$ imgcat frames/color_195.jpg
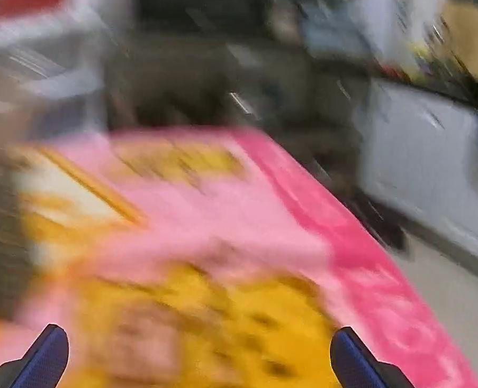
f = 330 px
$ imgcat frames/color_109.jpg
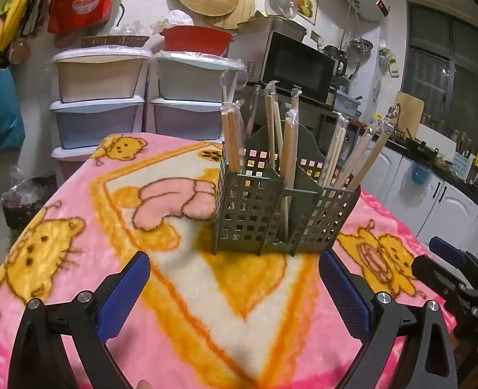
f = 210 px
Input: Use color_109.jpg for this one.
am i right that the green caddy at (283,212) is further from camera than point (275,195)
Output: yes
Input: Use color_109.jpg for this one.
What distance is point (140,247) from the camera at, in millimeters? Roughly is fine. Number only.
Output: 228
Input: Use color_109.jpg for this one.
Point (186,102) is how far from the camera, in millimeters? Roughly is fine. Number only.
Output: 658
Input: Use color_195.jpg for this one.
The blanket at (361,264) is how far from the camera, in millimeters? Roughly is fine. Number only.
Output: 298
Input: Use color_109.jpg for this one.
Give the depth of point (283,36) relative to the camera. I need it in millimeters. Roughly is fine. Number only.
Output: 692
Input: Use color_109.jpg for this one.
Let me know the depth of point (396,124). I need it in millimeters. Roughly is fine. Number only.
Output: 1471
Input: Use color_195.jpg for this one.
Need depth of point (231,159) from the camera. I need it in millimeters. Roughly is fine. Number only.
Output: 555
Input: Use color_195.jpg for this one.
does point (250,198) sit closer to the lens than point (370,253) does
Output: no
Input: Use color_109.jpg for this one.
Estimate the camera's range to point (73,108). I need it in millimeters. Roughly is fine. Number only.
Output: 445
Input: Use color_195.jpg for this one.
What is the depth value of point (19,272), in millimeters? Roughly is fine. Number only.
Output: 197
